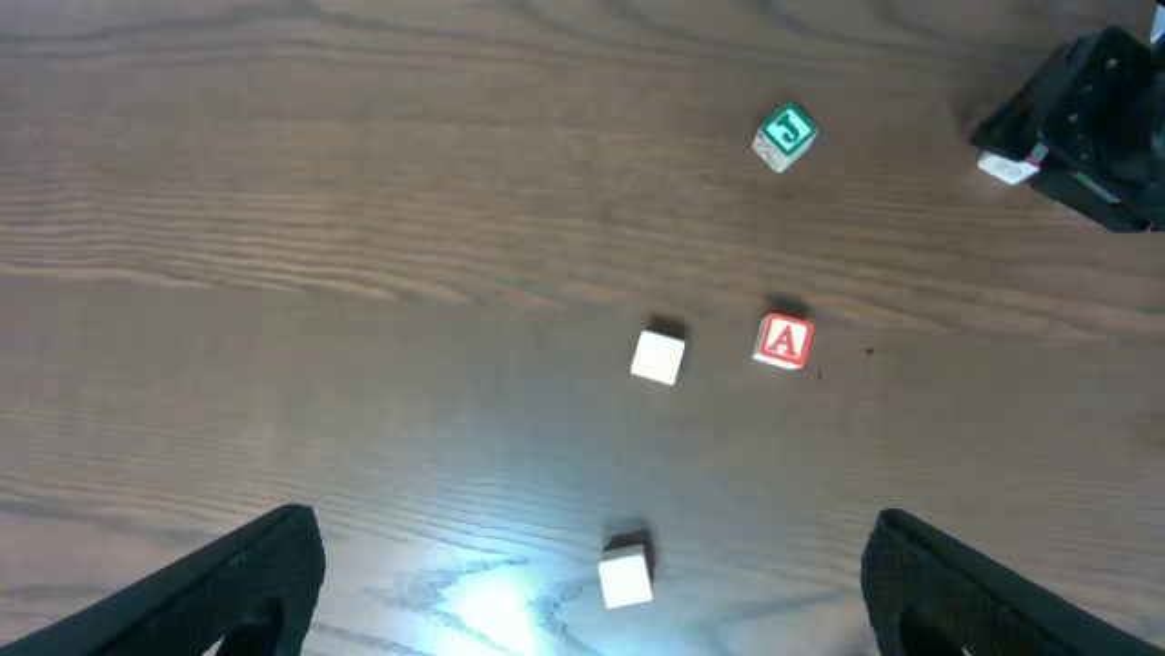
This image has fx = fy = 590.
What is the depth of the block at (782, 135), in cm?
40.6
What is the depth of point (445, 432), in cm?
43.9
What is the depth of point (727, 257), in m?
0.43
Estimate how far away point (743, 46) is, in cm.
45.2
